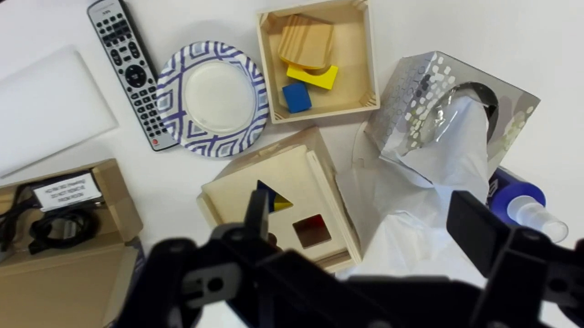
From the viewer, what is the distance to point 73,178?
483 millimetres

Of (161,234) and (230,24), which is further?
(161,234)

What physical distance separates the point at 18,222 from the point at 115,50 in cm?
33.7

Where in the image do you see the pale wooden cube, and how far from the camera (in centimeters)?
(301,192), 35.5 centimeters

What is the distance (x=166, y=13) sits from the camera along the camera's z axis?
43.9cm

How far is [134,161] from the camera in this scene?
1.650ft

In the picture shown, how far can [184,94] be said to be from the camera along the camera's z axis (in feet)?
1.520

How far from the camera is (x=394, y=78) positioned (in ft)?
1.349

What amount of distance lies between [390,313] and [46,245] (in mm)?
606

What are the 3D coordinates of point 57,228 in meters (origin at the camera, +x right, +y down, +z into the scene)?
(-0.366, 0.098, 0.518)

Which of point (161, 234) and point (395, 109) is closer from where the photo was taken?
point (395, 109)

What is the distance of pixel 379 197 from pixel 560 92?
28.0cm

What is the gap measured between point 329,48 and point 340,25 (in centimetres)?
4.2

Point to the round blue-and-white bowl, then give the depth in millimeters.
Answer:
(213,98), 464 millimeters

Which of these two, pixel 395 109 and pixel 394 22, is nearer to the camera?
pixel 395 109

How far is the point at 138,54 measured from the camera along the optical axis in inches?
17.25

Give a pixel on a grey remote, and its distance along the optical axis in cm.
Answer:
(135, 74), 44.6 cm

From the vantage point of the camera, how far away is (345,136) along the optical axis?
46.7 cm

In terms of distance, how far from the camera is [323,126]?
1.529 ft

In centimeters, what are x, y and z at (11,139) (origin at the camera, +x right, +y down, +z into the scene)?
(-42.9, -3.8, 50.8)

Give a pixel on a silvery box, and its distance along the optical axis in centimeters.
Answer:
[426,86], 31.1 centimeters
